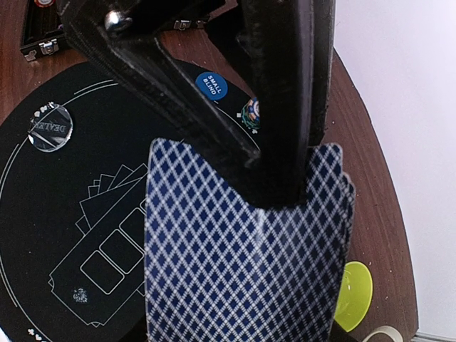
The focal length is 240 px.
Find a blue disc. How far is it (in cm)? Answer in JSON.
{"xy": [211, 84], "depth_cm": 33.6}
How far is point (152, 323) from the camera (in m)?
0.06
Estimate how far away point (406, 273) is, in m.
0.43
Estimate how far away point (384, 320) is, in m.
0.38
